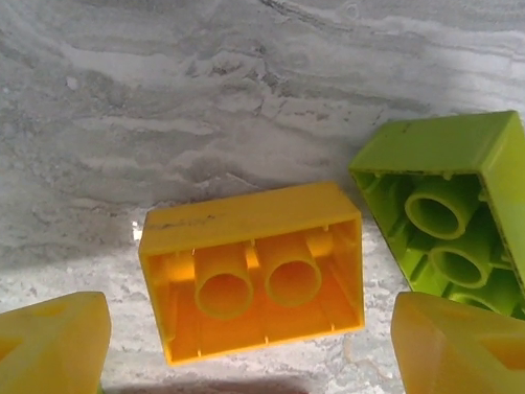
Q: Suppose the lime green brick at (459, 212) were carried across to the other side of the gripper. Would the gripper then be to the left of it, as the camera sees it?
A: no
Q: Which way would a fan aimed from the lime green brick at (459, 212) at the orange brick at (252, 270) push the air, right or left as seen by the camera?
A: left
